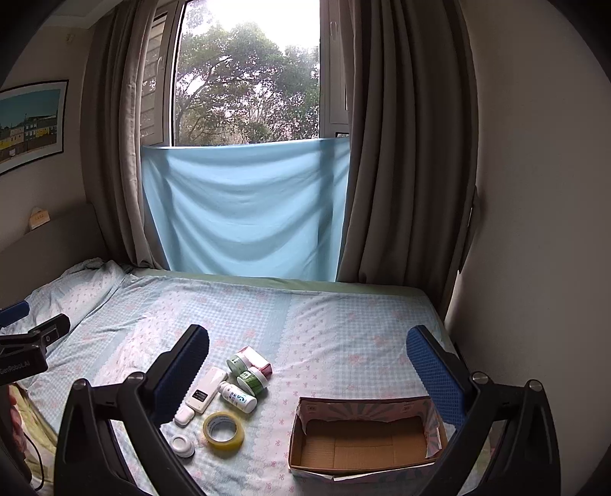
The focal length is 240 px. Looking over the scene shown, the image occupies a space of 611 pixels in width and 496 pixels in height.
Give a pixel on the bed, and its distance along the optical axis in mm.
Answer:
(343,324), 793 mm

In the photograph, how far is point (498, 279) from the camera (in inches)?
24.49

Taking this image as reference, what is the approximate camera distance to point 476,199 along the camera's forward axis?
72.4 cm

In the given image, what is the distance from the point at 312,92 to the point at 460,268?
3.472 feet

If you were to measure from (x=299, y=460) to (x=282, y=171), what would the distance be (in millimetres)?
1108

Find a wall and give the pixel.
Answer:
(534, 267)

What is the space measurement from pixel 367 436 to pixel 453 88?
1.18 metres

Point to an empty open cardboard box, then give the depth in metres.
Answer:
[361,439], 0.419 metres

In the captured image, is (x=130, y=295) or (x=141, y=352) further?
(x=130, y=295)

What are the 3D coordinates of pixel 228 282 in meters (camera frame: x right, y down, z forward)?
(-0.346, 0.097, 1.012)

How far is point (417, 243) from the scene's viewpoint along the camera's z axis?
3.131 feet

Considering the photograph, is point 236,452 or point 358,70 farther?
point 358,70

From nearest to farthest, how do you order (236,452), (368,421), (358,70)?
(236,452), (368,421), (358,70)

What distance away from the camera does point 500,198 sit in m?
0.59

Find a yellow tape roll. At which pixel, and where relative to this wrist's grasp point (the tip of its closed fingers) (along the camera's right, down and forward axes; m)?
(223, 430), offset (-0.203, 0.379, 0.310)

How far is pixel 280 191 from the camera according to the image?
3.629ft

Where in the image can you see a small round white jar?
(181,445)

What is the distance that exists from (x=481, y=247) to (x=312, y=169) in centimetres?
82.2

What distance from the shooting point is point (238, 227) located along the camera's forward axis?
1.21 metres

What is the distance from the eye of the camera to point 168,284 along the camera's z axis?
980mm

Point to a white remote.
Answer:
(206, 389)

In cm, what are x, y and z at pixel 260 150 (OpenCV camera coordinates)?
(-22.1, -53.2, 103.1)

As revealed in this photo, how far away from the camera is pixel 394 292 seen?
94.7 centimetres
